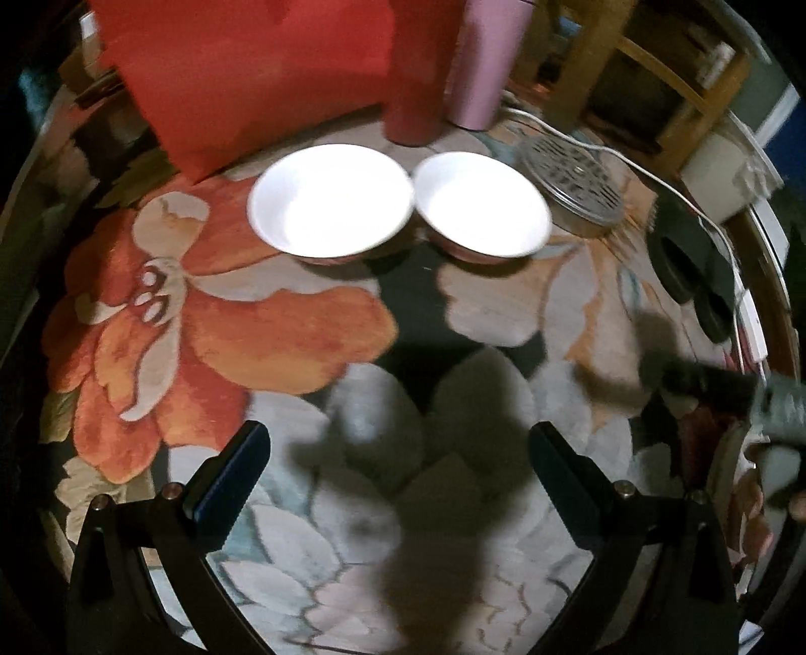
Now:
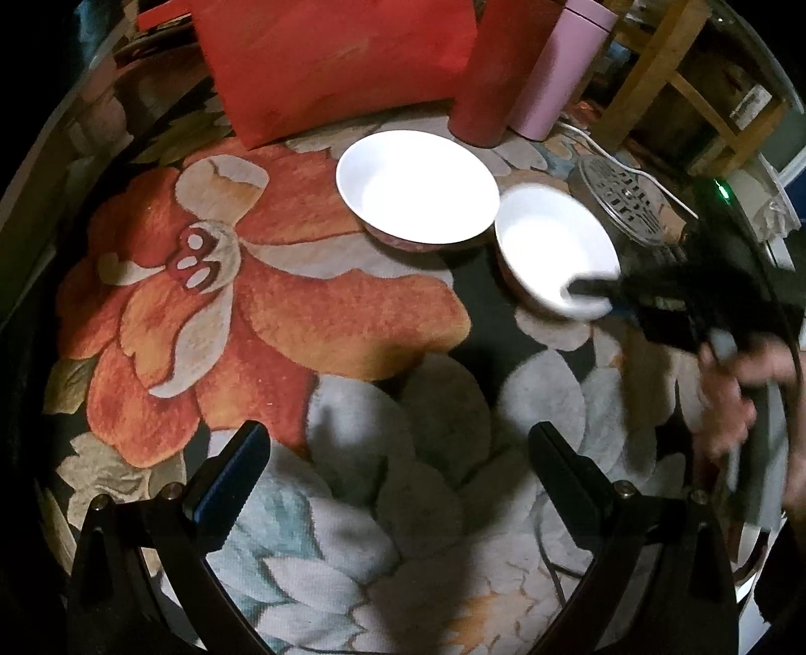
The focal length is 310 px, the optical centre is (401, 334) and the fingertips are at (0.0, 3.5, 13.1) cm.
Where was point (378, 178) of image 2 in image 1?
[297, 200]
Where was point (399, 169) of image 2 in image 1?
[318, 185]
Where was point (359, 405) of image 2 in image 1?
[289, 418]
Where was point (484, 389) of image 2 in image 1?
[413, 394]
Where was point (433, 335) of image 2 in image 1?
[356, 345]
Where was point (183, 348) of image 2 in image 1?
[144, 376]
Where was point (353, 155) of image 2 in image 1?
[269, 180]
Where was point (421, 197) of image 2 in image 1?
[341, 209]
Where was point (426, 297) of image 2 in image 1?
[349, 308]
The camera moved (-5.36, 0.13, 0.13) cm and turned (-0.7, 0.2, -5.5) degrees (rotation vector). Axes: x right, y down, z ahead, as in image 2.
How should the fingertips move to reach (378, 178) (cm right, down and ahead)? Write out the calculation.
Match in image 1: (297, 200)
Lens distortion: too large to triangulate
Depth ≈ 22.1 cm
Right of the camera ≈ -1.8 cm
Down from the camera ≈ -12.3 cm
Offset = (right, down, depth) − fingertips = (-1.8, -12.3, 22.1) − (0.0, 3.5, 13.1) = (-1.8, -15.8, 9.0) cm
Would the fingertips close on that exact spot? no
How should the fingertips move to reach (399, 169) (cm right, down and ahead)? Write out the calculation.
Match in image 1: (318, 185)
Lens distortion: too large to triangulate
Depth ≈ 22.3 cm
Right of the camera ≈ -0.2 cm
Down from the camera ≈ -13.3 cm
Offset = (right, down, depth) − fingertips = (-0.2, -13.3, 22.3) − (0.0, 3.5, 13.1) = (-0.2, -16.8, 9.2) cm
Would the fingertips close on that exact spot? no
